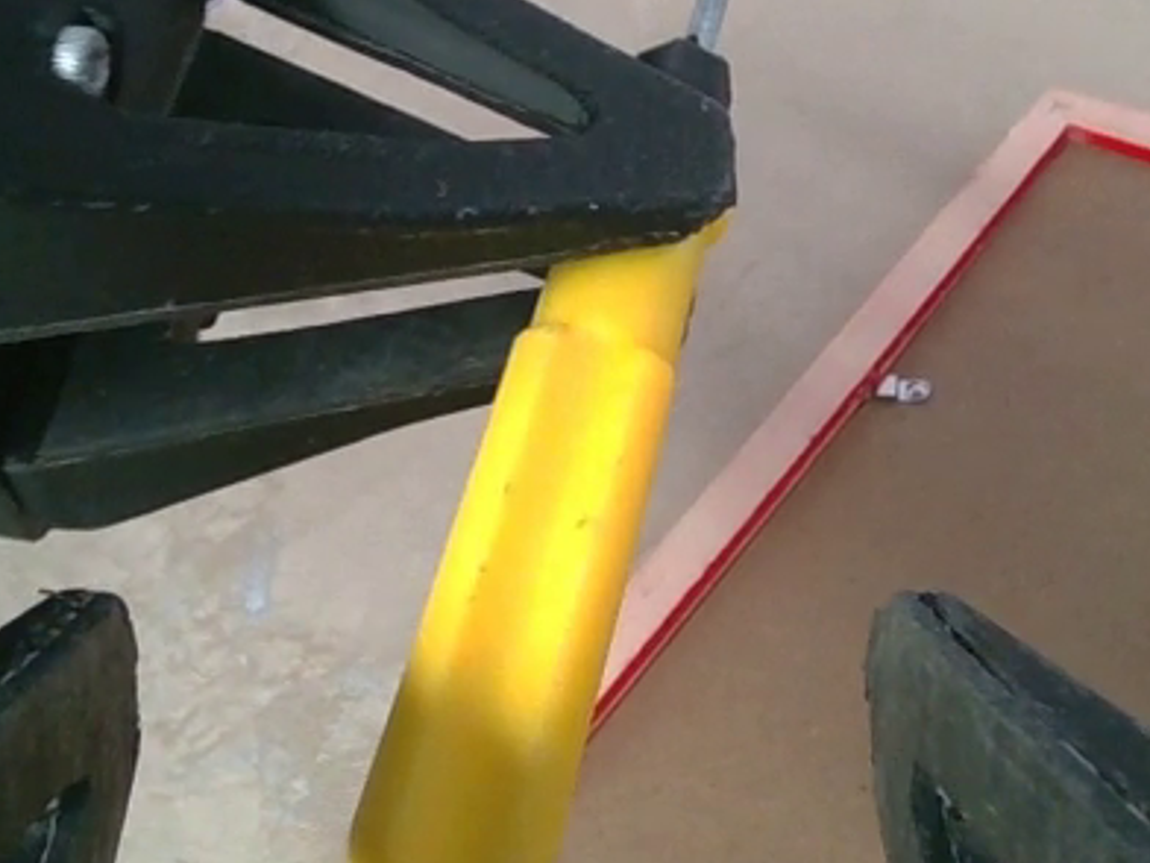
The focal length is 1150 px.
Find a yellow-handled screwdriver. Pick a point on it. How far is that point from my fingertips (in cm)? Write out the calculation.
Where the fingertips would meet: at (501, 660), depth ≈ 9.6 cm
Yellow-handled screwdriver: at (464, 811), depth ≈ 9.1 cm
Forward = object depth − fingertip depth = 9.1 − 9.6 = -0.5 cm
Right of the fingertips ≈ -0.3 cm
Down from the fingertips ≈ 1.0 cm
Distance = √(forward² + right² + down²) = √((-0.5)² + (-0.3)² + 1.0²) = 1.2 cm
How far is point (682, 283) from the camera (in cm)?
11.8
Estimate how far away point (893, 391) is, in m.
0.341
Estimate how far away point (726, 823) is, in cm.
27.5
